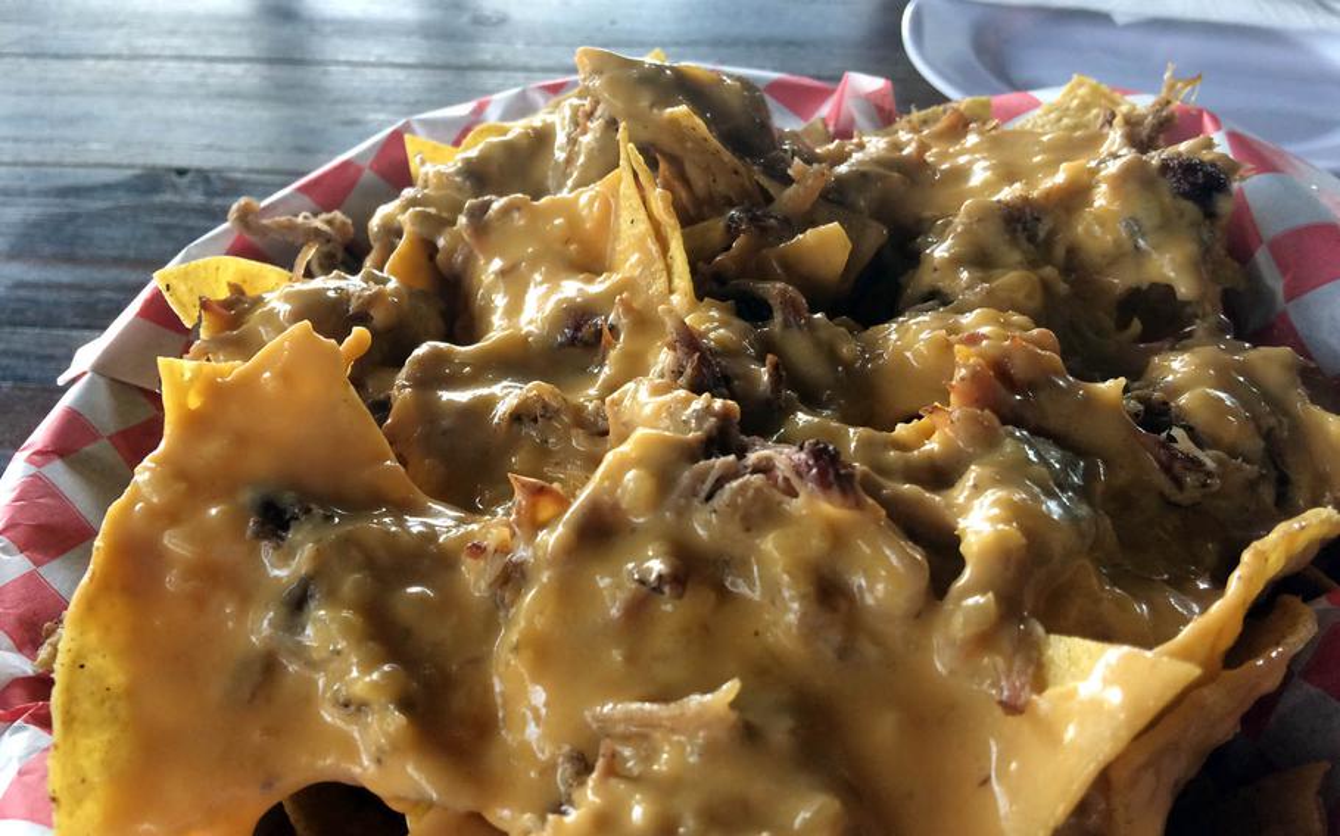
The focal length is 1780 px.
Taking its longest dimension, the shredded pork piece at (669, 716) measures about three centimetres.
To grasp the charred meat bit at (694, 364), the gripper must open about one centimetre.
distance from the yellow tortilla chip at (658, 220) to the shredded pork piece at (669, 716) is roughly fifteen centimetres
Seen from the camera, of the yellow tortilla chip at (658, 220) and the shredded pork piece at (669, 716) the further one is the yellow tortilla chip.
